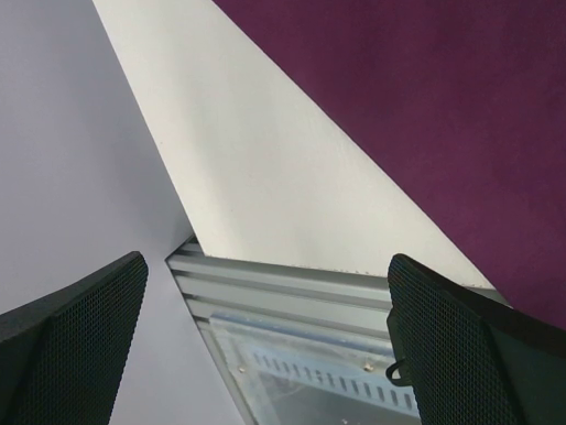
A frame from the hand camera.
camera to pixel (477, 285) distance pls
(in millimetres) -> The depth is 253 millimetres.
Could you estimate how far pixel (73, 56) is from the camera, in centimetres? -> It's roughly 30.7 centimetres from the lens.
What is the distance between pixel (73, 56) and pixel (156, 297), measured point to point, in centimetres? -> 21.8 centimetres
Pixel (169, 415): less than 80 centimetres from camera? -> yes
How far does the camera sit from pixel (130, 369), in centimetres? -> 37.7 centimetres or so.
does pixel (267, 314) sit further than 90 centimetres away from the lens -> no
